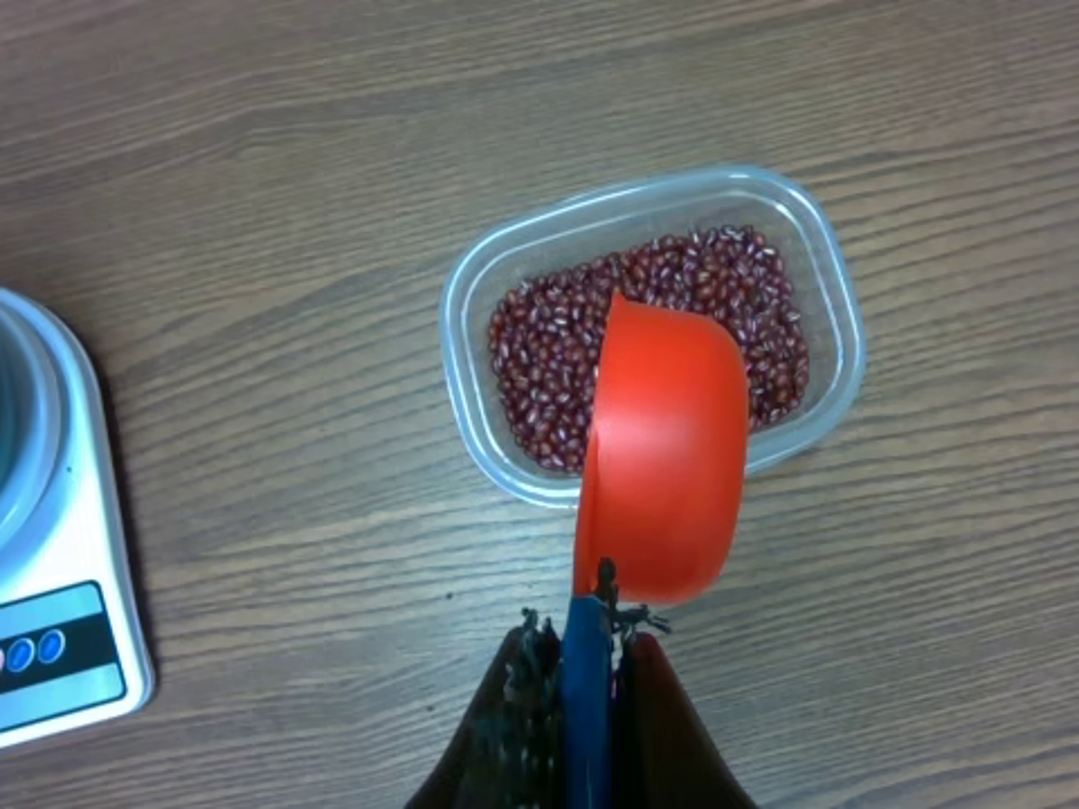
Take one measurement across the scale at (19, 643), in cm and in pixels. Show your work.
Actual size ≈ 20.4 cm
Opposite edges: (23, 297), (23, 742)
Size in pixels = 742 − 297 = 445 px
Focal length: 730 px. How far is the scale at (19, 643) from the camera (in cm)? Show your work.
Distance from the camera = focal length × actual size ÷ size in pixels = 730 × 20.4 ÷ 445 = 33.5 cm
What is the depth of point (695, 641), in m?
0.33
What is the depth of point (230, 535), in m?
0.35
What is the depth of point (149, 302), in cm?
36.7
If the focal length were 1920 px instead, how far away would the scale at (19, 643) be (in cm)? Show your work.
Distance from the camera = focal length × actual size ÷ size in pixels = 1920 × 20.4 ÷ 445 = 88.0 cm
